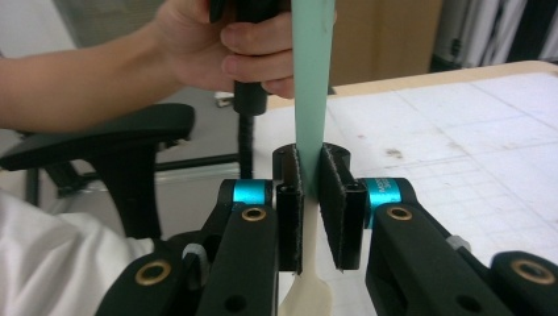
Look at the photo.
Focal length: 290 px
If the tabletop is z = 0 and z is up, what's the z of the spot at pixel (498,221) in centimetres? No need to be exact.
It's 0 cm up.
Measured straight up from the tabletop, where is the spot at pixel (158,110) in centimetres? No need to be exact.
Its height is 5 cm.
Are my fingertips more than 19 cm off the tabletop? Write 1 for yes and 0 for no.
0
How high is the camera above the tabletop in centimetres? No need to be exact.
The camera is at 20 cm.
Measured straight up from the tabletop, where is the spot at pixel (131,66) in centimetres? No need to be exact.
Its height is 14 cm.
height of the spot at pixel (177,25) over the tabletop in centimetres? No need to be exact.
It's 18 cm up.
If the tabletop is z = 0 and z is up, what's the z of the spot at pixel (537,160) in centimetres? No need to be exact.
It's 0 cm up.
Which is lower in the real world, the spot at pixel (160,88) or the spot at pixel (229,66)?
It's the spot at pixel (160,88).
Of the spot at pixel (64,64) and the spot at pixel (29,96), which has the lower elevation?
It's the spot at pixel (29,96).
